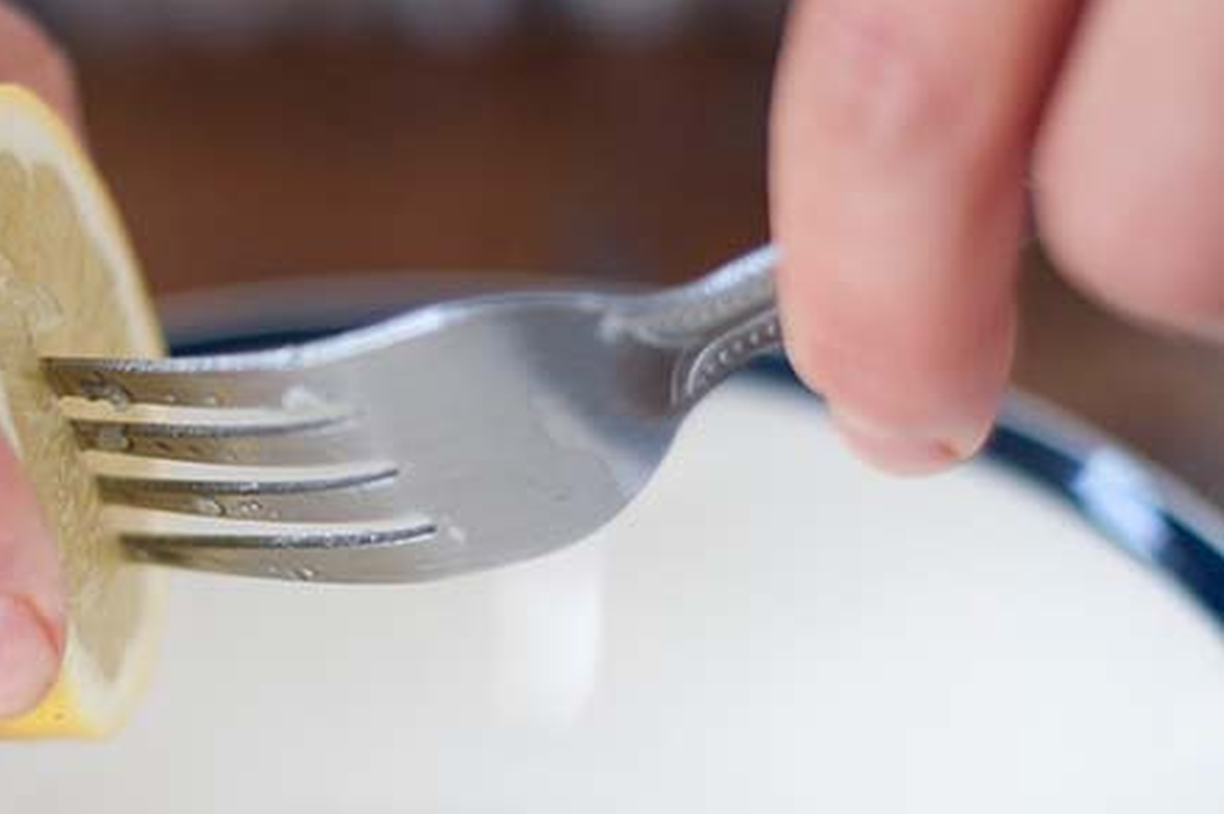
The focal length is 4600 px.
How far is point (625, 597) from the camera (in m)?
0.470
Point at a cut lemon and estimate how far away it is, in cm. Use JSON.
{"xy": [23, 316], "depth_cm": 39.8}
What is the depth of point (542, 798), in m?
0.463
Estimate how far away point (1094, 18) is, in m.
0.324
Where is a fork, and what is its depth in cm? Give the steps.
Pixel: (414, 430)
Edges: (101, 492), (773, 352)
Size in pixels = sqrt((773 - 101)**2 + (492 - 352)**2) = 686 px
True size ~ 5.8 cm
Depth = focal length * true size / size in pixels = 4600 * 5.8 / 686 = 38.9 cm
